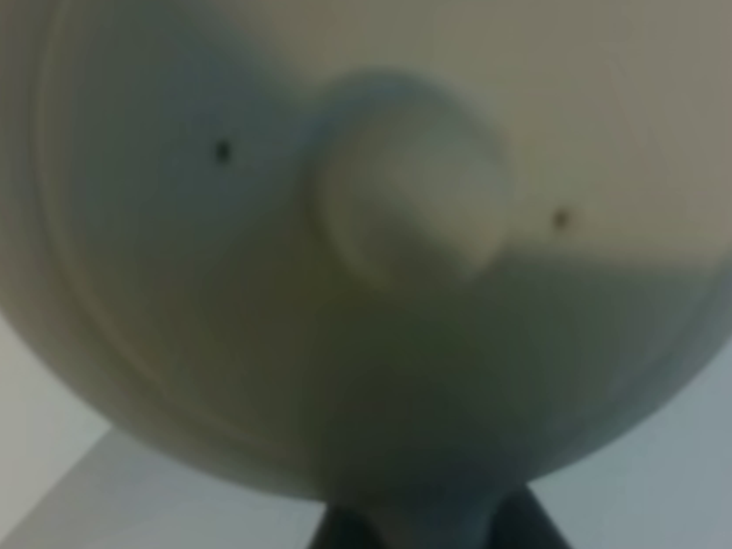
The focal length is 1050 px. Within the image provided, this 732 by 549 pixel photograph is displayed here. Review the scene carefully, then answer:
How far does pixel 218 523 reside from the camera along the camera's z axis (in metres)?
0.418

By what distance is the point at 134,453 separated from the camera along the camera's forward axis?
1.363 feet

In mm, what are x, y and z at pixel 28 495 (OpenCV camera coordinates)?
(-119, 78, 380)

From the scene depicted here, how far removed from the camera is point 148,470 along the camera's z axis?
421 mm

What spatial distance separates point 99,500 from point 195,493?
4.0 centimetres

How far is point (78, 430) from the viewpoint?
36.6cm

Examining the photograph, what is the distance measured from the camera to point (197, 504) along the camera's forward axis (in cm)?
41.9

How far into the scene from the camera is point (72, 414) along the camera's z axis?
1.159 feet

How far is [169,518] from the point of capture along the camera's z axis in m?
0.424

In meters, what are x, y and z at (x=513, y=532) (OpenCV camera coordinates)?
(0.014, 0.025, 0.103)

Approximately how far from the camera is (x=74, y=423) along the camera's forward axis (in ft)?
1.184

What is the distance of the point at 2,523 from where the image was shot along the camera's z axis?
385 millimetres

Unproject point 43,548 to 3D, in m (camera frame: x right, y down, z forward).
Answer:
(-0.128, 0.109, 0.426)
